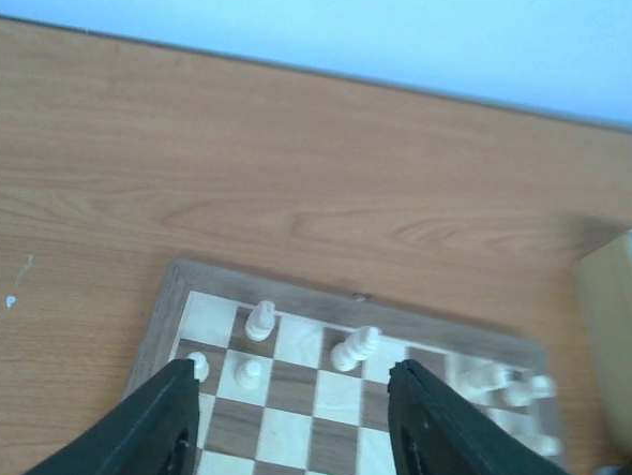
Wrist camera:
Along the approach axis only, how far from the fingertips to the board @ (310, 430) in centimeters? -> The board @ (310, 430): 10.9 cm.
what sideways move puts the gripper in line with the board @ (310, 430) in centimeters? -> Maybe 1.0 cm right.
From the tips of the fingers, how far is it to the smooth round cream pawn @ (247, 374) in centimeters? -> Around 17.5 cm to the smooth round cream pawn @ (247, 374).
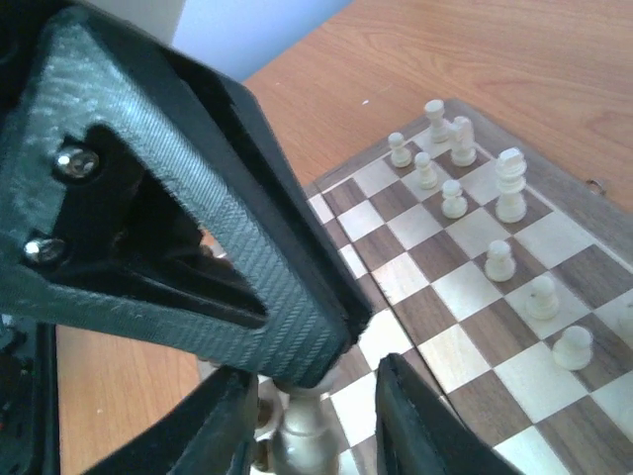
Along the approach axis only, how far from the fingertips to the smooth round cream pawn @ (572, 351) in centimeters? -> The smooth round cream pawn @ (572, 351): 6.5 cm.
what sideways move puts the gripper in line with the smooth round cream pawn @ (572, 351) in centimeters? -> Maybe 11.7 cm right.
